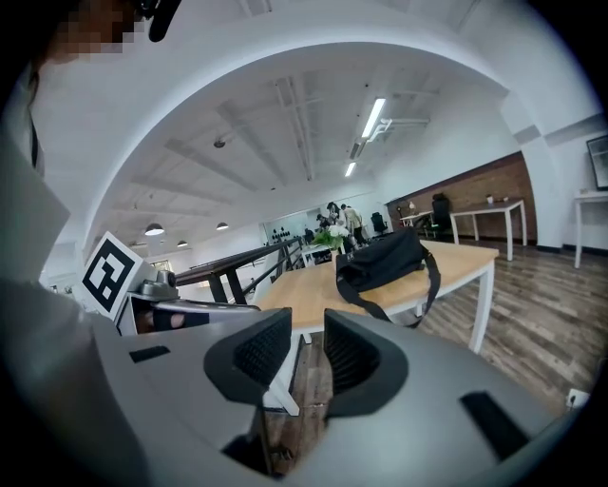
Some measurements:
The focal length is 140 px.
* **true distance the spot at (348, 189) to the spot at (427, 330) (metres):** 5.66
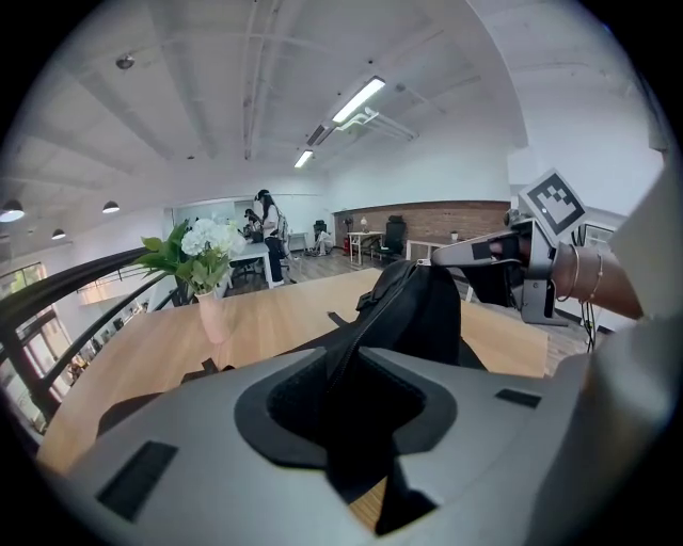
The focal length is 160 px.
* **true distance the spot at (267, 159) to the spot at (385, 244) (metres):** 4.66
